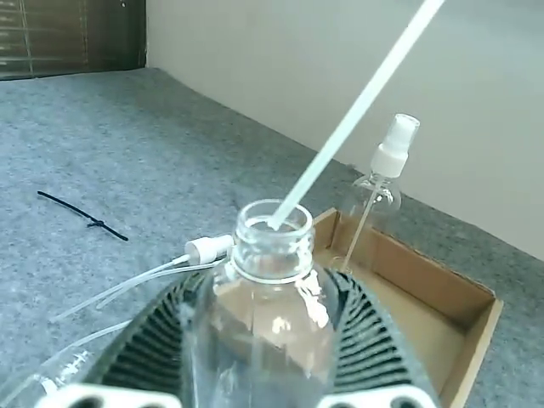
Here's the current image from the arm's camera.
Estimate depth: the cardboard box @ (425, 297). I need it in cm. 32.0
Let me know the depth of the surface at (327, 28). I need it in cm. 47.6
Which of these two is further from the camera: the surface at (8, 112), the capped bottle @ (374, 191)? surface at (8, 112)
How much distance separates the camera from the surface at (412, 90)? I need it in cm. 43.7
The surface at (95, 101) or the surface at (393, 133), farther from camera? surface at (95, 101)
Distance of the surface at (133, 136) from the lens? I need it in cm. 48.3
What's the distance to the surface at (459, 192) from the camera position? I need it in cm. 44.2
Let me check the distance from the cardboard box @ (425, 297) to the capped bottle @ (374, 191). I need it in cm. 10.7
